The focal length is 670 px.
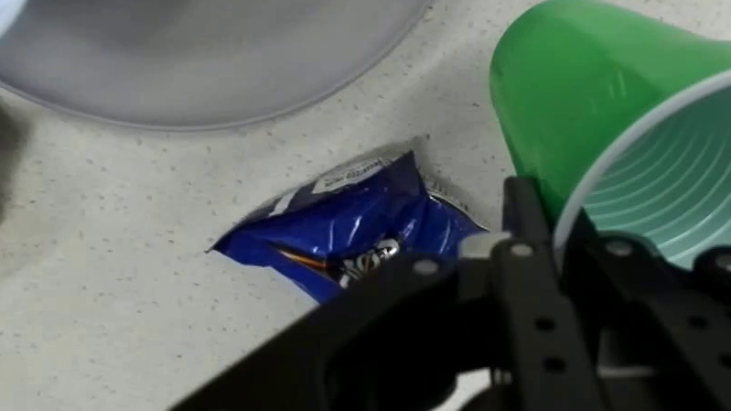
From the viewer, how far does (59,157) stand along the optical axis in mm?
342

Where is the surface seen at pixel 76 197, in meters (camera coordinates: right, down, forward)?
(-0.147, -0.005, 0.355)

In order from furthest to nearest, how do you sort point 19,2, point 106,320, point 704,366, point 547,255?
point 106,320, point 19,2, point 547,255, point 704,366

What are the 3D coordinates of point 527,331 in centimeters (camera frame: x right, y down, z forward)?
(2.3, 1.8, 9.7)

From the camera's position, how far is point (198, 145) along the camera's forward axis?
1.121 feet

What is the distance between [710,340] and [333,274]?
25.2cm

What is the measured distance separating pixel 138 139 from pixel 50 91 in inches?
1.75

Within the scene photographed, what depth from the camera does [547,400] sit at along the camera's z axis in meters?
0.082

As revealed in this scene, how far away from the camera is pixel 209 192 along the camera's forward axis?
0.358m

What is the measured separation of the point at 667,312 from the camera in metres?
0.099

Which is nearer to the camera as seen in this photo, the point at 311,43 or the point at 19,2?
the point at 19,2

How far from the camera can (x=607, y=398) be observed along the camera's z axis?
8.8cm

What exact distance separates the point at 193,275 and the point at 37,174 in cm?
9.6

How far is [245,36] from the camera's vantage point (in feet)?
1.007

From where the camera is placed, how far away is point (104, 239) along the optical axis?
0.370 m

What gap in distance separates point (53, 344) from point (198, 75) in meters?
0.197

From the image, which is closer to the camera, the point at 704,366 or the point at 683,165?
the point at 704,366

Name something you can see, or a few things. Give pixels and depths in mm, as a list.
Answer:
- grey plate (234, 10): 301 mm
- blue shiny packet (363, 231): 322 mm
- green cup (600, 76): 153 mm
